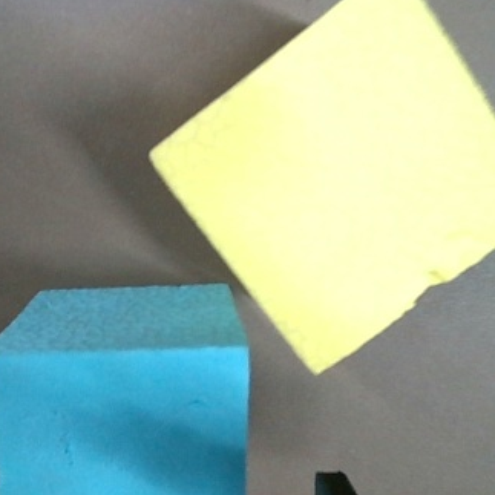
1. Which way could the yellow block at (356, 172) slide in the image and risk hitting the blue block at (118, 386), right or left?
A. left B. right
A
2. If the arms must not cross, with one working from the image's left and the other from its right, which object goes to the left arm, the blue block at (118, 386) or the yellow block at (356, 172)?
A. the yellow block B. the blue block
B
